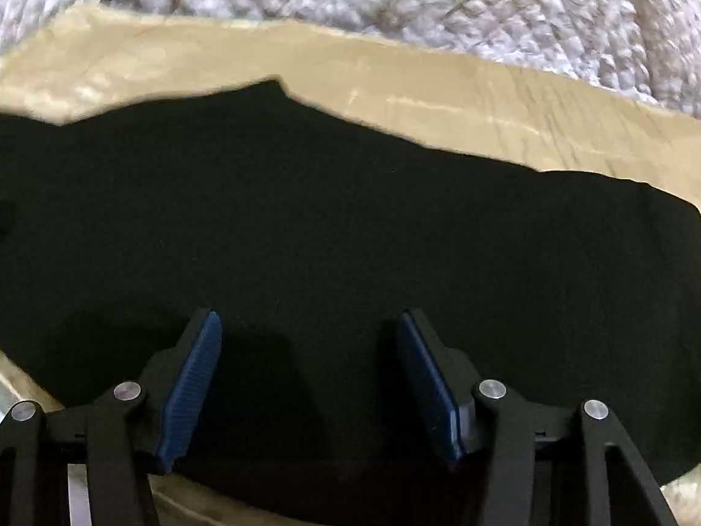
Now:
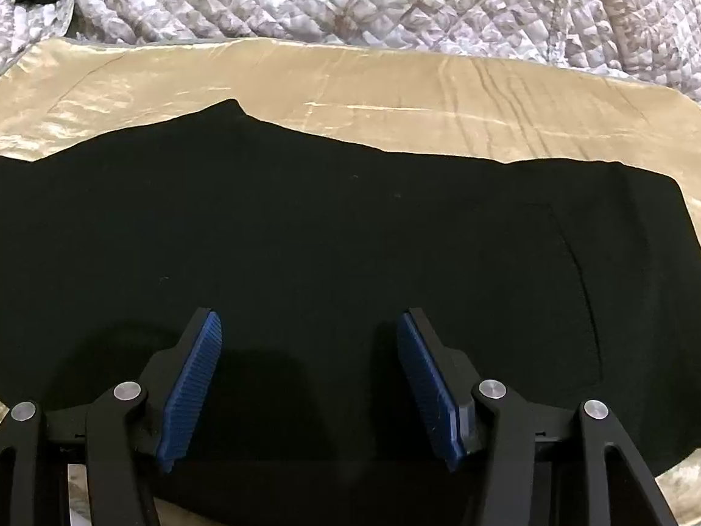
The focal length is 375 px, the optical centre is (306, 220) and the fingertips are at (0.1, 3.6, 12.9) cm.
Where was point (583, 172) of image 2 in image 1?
[611, 188]
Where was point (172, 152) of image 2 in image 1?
[204, 127]
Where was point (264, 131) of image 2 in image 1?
[300, 115]
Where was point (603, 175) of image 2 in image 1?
[630, 194]
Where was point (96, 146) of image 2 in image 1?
[127, 114]
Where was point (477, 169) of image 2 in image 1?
[511, 174]
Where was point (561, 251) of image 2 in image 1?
[582, 262]
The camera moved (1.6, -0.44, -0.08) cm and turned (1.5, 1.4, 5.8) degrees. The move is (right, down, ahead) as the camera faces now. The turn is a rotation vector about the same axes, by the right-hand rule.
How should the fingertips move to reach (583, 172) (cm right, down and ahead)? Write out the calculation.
In image 1: (611, 188)
Lens distortion: too large to triangulate
Estimated depth ≈ 17.3 cm
Right of the camera ≈ 16.1 cm
Down from the camera ≈ -2.8 cm
From the fingertips = (right, down, depth) − fingertips = (16.1, -2.8, 17.3) − (0.1, 3.6, 12.9) = (16.0, -6.4, 4.4) cm
Would closing now pinch that exact spot? no
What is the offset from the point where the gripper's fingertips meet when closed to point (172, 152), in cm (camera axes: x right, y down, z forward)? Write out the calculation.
In image 1: (204, 127)
Lens distortion: too large to triangulate
Estimated depth ≈ 22.2 cm
Right of the camera ≈ -8.4 cm
Down from the camera ≈ -4.3 cm
From the fingertips = (right, down, depth) − fingertips = (-8.4, -4.3, 22.2) − (0.1, 3.6, 12.9) = (-8.5, -7.9, 9.3) cm
Would closing now pinch that exact spot? no
